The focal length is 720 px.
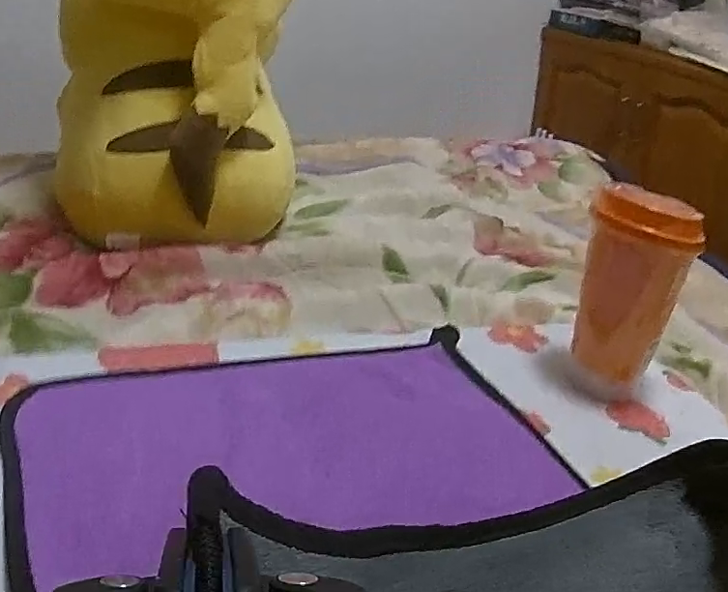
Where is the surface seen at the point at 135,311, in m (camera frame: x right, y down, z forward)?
(-0.171, 0.011, 0.524)

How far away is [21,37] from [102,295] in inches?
44.67

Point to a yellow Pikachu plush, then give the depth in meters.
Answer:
(177, 76), 0.605 meters

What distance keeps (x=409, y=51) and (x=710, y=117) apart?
2.541 ft

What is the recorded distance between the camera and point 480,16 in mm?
1844

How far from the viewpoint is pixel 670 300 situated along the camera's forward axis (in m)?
0.45

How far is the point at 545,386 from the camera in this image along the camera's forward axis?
0.48 m

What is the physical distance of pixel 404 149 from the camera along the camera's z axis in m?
1.03

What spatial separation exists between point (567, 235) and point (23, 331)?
0.66 m

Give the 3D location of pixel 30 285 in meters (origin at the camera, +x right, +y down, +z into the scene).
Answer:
(-0.259, -0.012, 0.522)

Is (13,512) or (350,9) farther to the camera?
(350,9)

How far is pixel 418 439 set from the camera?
0.39 m

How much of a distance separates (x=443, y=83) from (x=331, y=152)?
101.9cm

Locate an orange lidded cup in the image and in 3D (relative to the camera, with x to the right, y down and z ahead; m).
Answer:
[632,291], at (0.176, -0.006, 0.446)

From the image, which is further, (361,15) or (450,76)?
(450,76)

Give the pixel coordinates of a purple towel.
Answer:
[266,436]

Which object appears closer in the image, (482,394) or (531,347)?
(482,394)

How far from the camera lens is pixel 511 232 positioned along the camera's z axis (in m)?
0.83

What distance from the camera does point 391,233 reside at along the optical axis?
2.489ft

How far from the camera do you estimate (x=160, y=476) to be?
32.2 centimetres
